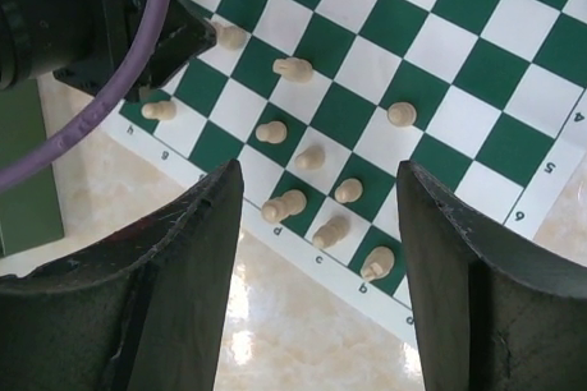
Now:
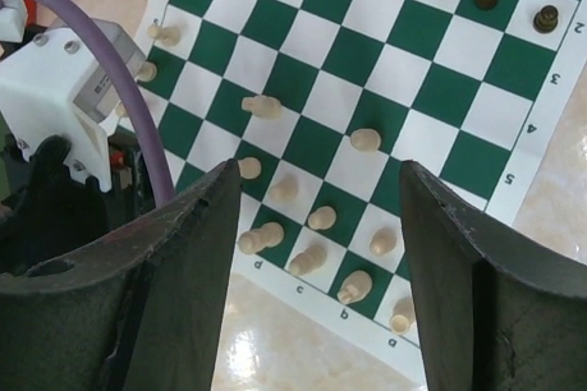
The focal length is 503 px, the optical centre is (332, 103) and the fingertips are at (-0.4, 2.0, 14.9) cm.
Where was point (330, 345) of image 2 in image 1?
[346, 317]
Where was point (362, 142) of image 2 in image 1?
[398, 117]
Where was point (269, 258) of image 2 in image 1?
[290, 226]
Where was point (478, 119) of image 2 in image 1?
[523, 102]
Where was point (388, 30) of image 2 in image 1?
out of view
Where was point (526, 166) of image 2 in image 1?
[568, 156]
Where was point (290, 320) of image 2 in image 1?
[307, 288]
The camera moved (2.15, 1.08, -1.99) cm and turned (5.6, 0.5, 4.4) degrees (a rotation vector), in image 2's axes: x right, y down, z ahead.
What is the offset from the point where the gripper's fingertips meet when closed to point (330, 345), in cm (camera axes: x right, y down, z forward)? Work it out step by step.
Match in image 1: (346, 317)
Lens distortion: small
Without the rotation = (346, 317) rotated by (-5.6, -0.5, -4.4) degrees = (361, 376)
Parallax in x = 361 − 330 = 31 px
Pixels from centre = 361 − 332 = 29 px
Depth = (focal length × move right − pixels from centre × move ahead) / parallax = (503 × 2.15 − 29 × (-1.99)) / 31 = (1081.45 − (-57.71)) / 31 = 1139.16 / 31 = 36.7 cm
Right of the camera ≈ -0.1 cm
Down from the camera ≈ 17.9 cm
From the fingertips = (right, down, depth) − fingertips = (-0.1, 17.9, 36.7) − (-0.4, 2.0, 14.9) = (0.3, 15.9, 21.8) cm
Between the fingers? no
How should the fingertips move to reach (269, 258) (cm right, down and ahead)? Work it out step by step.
Match in image 1: (290, 226)
Lens distortion: small
Without the rotation = (290, 226) rotated by (-5.6, -0.5, -4.4) degrees = (296, 283)
Parallax in x = 296 − 269 = 27 px
Pixels from centre = 296 − 332 = -36 px
Depth = (focal length × move right − pixels from centre × move ahead) / parallax = (503 × 2.15 − (-36) × (-1.99)) / 27 = (1081.45 − 71.64) / 27 = 1009.81 / 27 = 37.4 cm
Right of the camera = (x − centre x) × depth / focal length = (269 − 332) × 37.4 / 503 = -4.7 cm
Down from the camera = (y − centre y) × depth / focal length = (258 − 103) × 37.4 / 503 = 11.5 cm
From the fingertips = (right, down, depth) − fingertips = (-4.7, 11.5, 37.4) − (-0.4, 2.0, 14.9) = (-4.3, 9.5, 22.5) cm
Between the fingers? no
